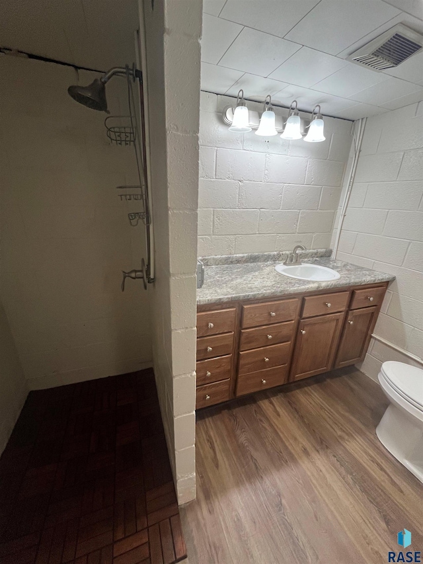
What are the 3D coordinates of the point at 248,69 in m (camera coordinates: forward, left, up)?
(1.23, -0.20, 1.14)

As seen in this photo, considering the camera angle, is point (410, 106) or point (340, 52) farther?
point (410, 106)

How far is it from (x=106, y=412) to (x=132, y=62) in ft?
6.71

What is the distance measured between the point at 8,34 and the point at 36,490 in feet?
7.03

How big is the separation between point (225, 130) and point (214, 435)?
203cm

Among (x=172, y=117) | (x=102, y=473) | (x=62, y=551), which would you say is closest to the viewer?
(x=172, y=117)

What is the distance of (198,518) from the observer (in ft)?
3.55

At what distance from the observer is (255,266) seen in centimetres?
188

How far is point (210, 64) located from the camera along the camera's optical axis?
1.19 meters

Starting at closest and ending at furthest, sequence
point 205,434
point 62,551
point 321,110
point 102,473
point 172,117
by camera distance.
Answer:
point 172,117
point 62,551
point 102,473
point 205,434
point 321,110

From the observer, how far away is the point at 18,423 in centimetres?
146

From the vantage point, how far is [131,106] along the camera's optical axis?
130 centimetres

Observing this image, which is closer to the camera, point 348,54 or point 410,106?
point 348,54

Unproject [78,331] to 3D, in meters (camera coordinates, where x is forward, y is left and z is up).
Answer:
(1.68, 0.98, -0.36)

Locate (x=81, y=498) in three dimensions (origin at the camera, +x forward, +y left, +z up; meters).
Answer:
(1.12, 0.64, -1.07)

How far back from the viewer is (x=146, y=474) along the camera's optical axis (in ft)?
4.04

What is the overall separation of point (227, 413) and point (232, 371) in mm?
351

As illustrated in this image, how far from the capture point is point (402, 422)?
1.34m

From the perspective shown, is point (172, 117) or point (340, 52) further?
point (340, 52)

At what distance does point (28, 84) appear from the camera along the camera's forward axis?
47.1 inches

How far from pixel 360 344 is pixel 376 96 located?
5.84 feet

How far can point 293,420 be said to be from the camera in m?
1.55

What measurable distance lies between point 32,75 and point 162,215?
1222mm
